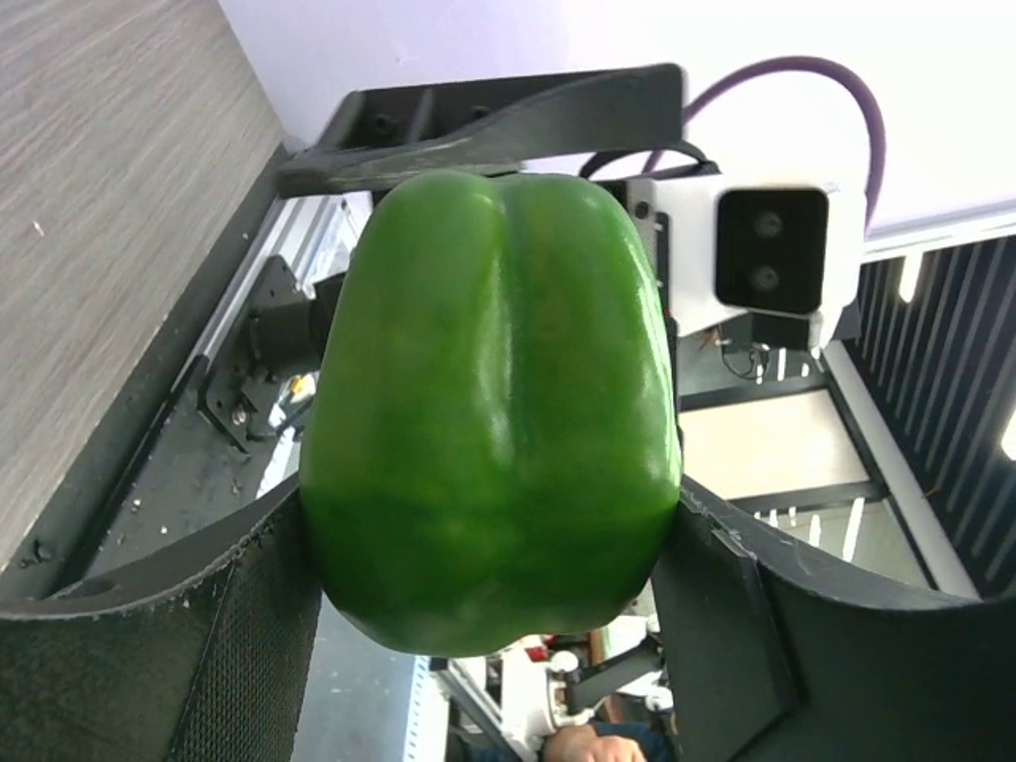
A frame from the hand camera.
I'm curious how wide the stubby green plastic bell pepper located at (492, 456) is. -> around 6.1 cm
